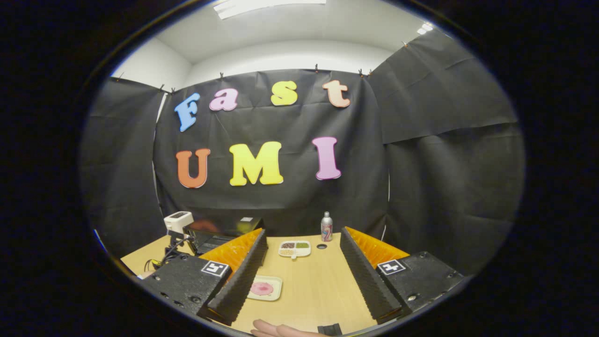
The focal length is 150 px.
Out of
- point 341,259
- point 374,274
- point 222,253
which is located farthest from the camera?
point 341,259

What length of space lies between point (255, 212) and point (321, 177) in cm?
49.6

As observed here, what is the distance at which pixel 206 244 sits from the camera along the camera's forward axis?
1.849 ft

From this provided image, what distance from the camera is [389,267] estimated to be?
0.061m

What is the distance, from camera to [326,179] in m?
0.948

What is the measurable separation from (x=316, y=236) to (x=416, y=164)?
0.742 meters

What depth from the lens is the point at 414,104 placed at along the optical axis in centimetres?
55.6

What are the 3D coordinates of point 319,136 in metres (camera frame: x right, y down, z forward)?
(0.125, -0.258, 0.952)

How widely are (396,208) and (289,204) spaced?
2.298 feet

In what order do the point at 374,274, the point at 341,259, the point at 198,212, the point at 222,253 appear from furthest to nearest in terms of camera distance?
1. the point at 198,212
2. the point at 341,259
3. the point at 222,253
4. the point at 374,274

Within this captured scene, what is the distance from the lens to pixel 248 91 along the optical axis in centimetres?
92.2

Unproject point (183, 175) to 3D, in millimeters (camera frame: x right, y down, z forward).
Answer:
(-847, 29, 840)

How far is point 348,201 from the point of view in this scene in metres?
0.957

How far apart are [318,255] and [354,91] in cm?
124.8

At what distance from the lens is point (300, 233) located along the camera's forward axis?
93.1 centimetres

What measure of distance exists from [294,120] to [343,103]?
1.268 feet

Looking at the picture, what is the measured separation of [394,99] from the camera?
0.725 metres

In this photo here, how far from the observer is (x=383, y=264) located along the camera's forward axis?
0.217 ft

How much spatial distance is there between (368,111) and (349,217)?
0.890 metres

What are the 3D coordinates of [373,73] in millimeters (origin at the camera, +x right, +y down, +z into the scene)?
(598, -918, 868)

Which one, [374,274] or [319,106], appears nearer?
[374,274]

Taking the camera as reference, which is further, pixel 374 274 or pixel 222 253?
pixel 222 253

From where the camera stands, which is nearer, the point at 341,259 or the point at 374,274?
the point at 374,274
